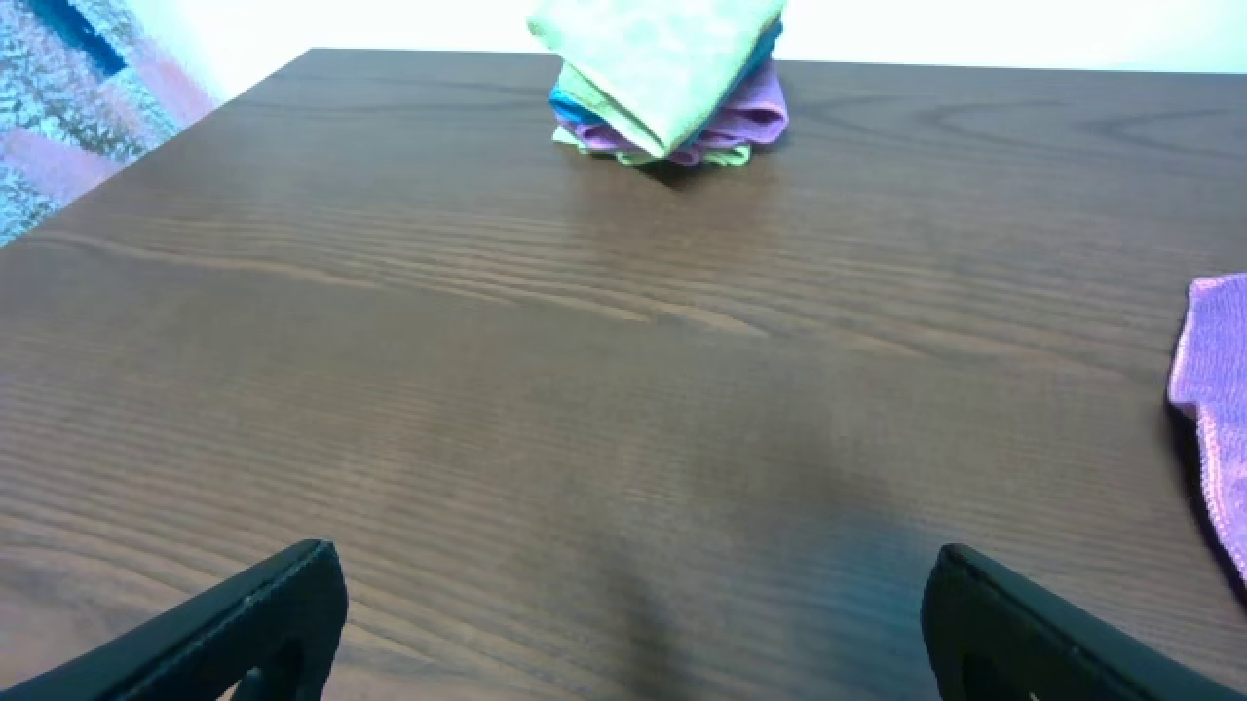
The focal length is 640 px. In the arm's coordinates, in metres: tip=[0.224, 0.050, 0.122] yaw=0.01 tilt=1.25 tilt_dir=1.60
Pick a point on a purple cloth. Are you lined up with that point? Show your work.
Purple cloth: pixel (751, 119)
Spot straight below the gripper: below the picture
Gap right in the picture ≈ 0.076 m
Gap up in the picture ≈ 0.363 m
Picture right, in the arm's axes = (cos(yaw), sin(yaw)) = (cos(0.01), sin(0.01)) = (1.000, 0.010)
Picture up, in the arm's axes = (-sin(yaw), cos(yaw)) = (-0.010, 1.000)
Move = gap right × picture right + gap up × picture up = 0.076 × (1.000, 0.010) + 0.363 × (-0.010, 1.000) = (0.072, 0.364) m
Goal = tip + move = (0.224, 0.050) + (0.072, 0.364) = (0.296, 0.414) m
Distance to move = √(0.072² + 0.364²) = 0.371 m
Lined up (within 0.02 m)? 0.371 ≥ 0.02, so no
